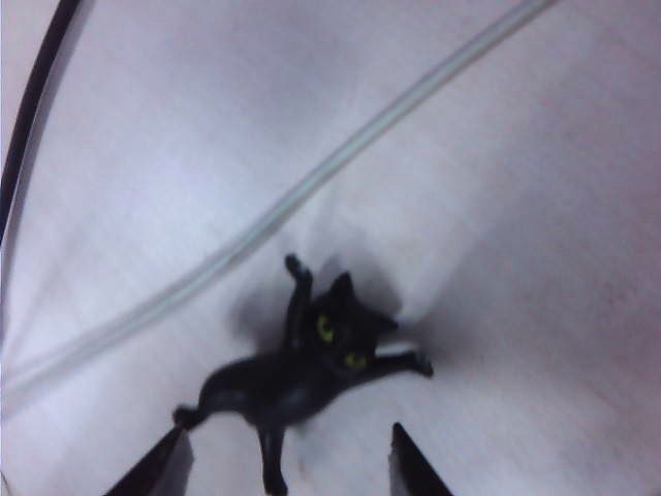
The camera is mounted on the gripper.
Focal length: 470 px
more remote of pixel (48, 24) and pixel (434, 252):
pixel (48, 24)
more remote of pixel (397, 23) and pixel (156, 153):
pixel (156, 153)
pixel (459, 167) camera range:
10cm
